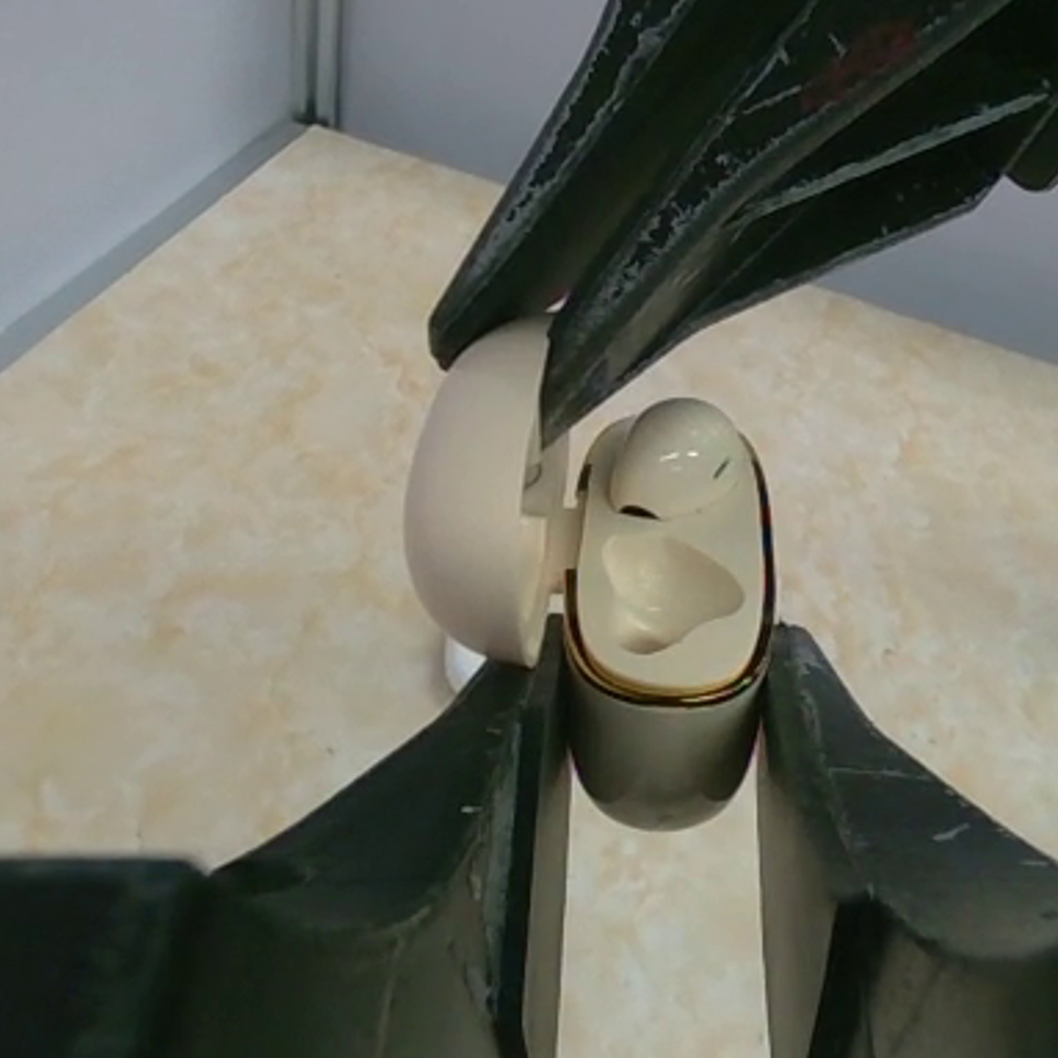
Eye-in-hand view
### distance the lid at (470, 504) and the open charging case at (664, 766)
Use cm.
3.4 centimetres.

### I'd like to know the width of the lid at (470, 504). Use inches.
0.7 inches.

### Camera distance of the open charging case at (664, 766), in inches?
4.9 inches.

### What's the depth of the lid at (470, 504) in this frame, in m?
0.120 metres.

